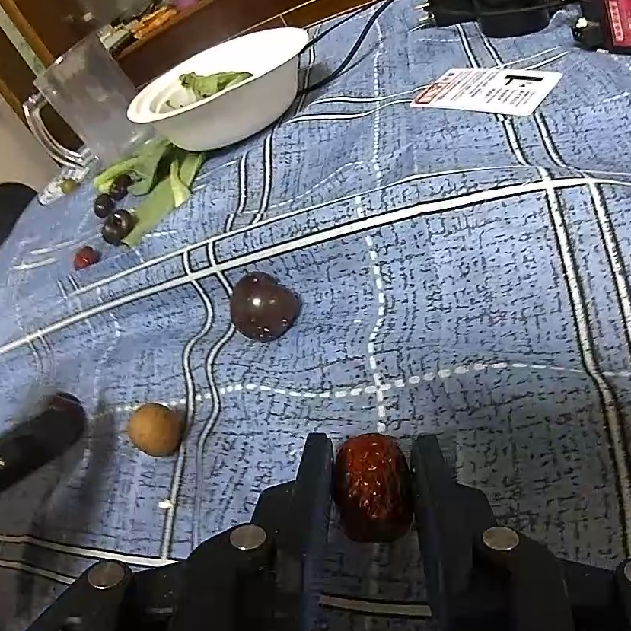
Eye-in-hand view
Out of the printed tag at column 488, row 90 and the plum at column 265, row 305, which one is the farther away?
The printed tag
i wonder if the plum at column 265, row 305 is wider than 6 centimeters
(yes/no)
No
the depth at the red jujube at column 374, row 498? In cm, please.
10.9 centimeters
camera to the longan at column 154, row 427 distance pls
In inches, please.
6.4 inches
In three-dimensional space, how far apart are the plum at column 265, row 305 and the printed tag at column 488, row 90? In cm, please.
18.3 centimeters
